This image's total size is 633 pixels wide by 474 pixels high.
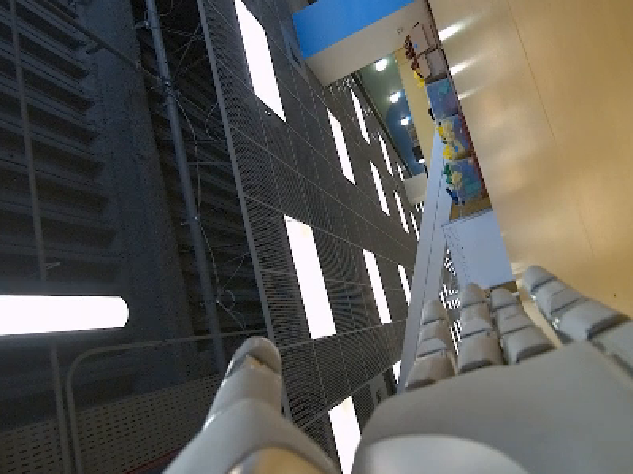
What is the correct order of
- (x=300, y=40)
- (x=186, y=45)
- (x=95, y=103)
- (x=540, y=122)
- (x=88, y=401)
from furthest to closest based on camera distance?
1. (x=300, y=40)
2. (x=186, y=45)
3. (x=95, y=103)
4. (x=88, y=401)
5. (x=540, y=122)

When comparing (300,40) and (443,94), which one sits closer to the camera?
(443,94)

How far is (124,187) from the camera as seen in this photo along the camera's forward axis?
2.941 meters

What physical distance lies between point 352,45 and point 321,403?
3.730 meters

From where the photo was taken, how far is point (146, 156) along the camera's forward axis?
2.981m

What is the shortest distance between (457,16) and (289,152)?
288.3 cm

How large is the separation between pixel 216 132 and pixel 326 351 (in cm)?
213.0

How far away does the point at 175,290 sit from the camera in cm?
272.9

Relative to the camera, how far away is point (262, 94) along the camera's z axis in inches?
135.31

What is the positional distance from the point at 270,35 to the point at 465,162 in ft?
7.746

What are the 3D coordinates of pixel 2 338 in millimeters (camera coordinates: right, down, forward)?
(-1145, 361, 1511)

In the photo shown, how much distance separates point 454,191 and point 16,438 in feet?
12.240

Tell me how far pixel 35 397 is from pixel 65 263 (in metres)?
0.877

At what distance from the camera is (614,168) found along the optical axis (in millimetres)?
252

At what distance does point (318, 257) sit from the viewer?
361.6 centimetres

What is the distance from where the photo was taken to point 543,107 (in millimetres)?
380

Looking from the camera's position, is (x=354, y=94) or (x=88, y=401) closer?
(x=88, y=401)

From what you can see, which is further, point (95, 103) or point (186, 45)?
point (186, 45)

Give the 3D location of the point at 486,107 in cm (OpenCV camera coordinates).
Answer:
(34.9, -24.4, 69.6)

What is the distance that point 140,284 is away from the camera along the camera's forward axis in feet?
8.900

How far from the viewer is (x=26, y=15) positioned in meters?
2.887

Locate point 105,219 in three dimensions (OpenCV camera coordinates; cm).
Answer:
(-146.7, -9.3, 284.9)

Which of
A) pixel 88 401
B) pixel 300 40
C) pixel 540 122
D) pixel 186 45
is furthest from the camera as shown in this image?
pixel 300 40
